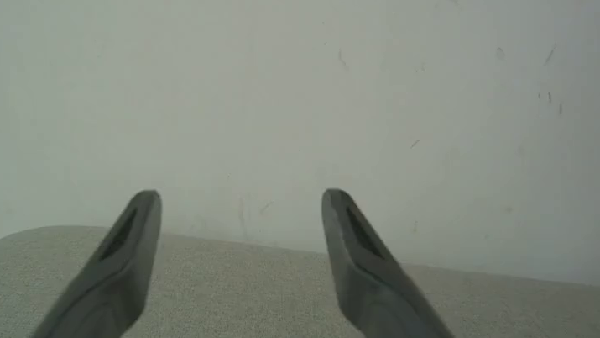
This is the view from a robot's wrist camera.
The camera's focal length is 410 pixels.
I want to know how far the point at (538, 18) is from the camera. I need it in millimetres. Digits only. 537
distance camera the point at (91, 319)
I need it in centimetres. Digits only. 6.7
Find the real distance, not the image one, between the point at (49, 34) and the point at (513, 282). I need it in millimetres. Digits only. 679
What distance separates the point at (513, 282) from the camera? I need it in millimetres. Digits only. 501
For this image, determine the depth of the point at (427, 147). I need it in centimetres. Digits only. 59.9
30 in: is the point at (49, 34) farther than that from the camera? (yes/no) No
